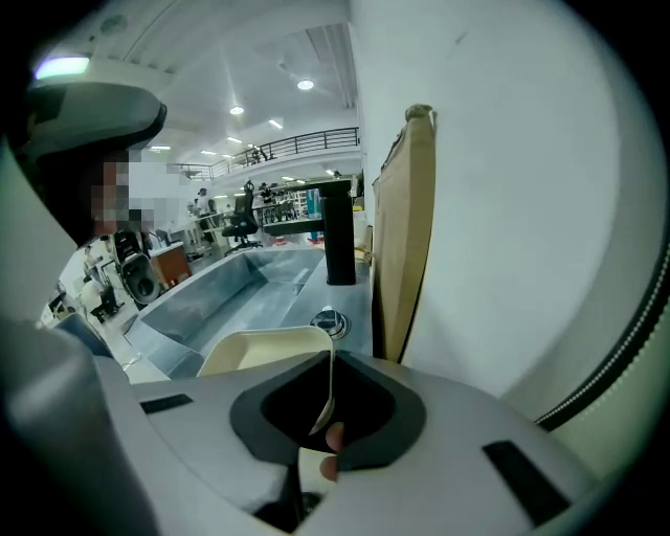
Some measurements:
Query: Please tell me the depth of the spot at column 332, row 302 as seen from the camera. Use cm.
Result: It's about 23.7 cm away.
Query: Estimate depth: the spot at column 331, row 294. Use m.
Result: Roughly 0.257 m.
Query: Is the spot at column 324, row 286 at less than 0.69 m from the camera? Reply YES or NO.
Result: YES
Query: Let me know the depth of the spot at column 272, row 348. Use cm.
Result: It's roughly 15.4 cm from the lens.
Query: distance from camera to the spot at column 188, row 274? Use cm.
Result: Its depth is about 161.3 cm.
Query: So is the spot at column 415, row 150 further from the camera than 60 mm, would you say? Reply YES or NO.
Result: YES
